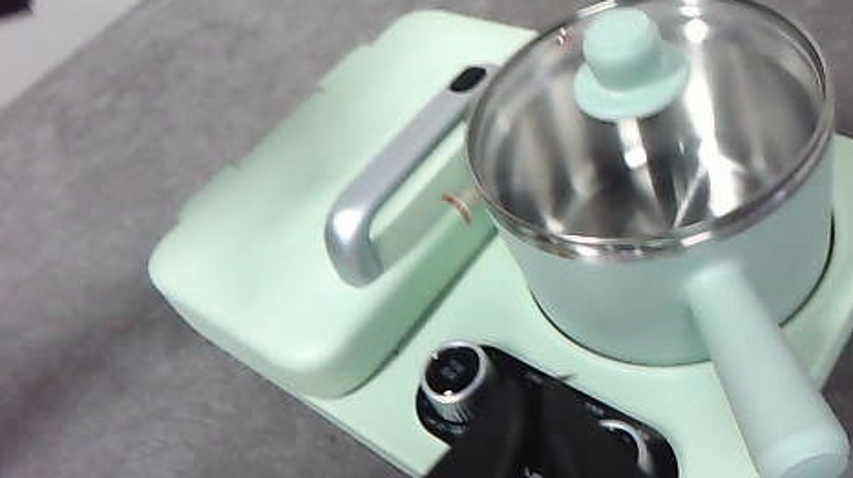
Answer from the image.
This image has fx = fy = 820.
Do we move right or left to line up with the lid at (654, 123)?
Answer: right
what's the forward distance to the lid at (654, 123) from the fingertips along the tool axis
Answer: approx. 230 mm
